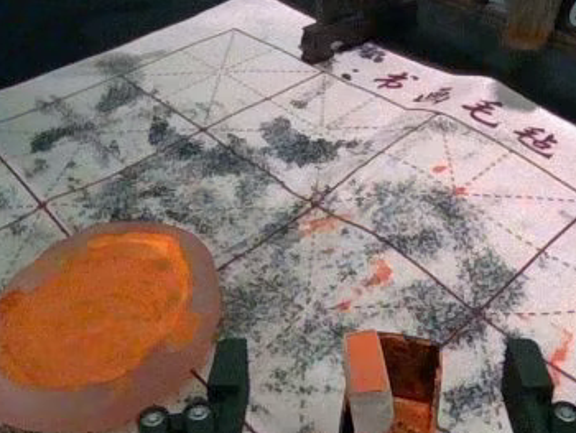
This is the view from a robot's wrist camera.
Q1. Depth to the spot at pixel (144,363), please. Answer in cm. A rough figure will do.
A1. 24 cm

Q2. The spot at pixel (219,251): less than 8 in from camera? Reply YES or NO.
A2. NO

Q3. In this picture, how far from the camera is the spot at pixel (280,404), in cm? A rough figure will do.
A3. 24 cm

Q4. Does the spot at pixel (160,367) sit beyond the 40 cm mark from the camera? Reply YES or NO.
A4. NO

